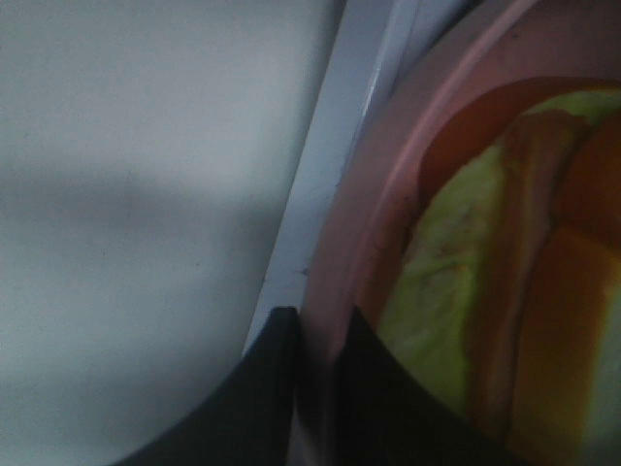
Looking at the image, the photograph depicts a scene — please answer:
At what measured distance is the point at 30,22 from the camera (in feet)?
0.455

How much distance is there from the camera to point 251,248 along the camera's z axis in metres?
0.185

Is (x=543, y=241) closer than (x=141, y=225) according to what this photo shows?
Yes

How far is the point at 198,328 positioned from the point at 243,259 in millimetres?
30

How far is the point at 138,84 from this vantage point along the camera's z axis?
155mm

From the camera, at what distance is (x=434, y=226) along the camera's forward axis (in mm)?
110

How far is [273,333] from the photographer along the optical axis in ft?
0.325

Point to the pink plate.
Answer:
[353, 223]

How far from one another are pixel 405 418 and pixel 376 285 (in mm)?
43

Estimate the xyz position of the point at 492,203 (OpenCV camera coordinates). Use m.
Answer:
(0.041, -0.002, 0.109)

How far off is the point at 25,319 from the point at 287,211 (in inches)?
3.53

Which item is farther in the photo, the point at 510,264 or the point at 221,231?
the point at 221,231

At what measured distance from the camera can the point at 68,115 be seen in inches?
5.82

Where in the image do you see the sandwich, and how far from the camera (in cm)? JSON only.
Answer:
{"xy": [485, 281], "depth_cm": 10.8}

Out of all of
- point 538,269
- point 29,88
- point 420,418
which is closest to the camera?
point 420,418

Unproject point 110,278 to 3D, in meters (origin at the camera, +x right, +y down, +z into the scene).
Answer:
(-0.067, 0.021, 0.164)

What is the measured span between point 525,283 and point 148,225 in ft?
0.388

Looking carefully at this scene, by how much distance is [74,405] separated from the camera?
0.549 feet

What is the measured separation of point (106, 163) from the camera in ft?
0.509
